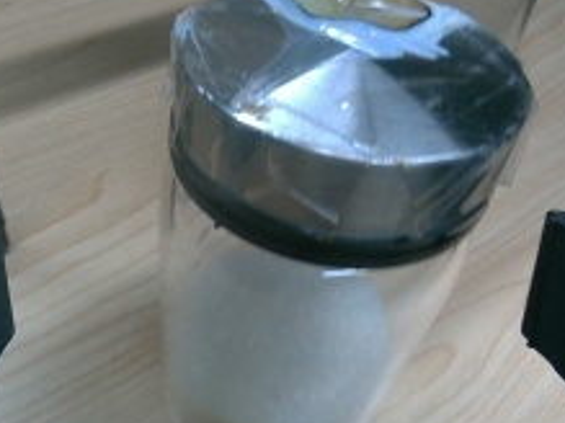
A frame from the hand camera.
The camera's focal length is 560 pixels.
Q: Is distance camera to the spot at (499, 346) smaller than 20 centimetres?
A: No
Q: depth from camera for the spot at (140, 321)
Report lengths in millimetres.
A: About 236 millimetres from the camera.
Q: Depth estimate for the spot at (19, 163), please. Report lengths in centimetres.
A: 29.1 centimetres from the camera.
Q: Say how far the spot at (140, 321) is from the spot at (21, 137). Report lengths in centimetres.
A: Roughly 14.4 centimetres.
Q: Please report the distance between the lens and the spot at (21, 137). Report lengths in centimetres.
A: That's 30.7 centimetres.
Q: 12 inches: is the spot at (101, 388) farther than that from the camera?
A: No
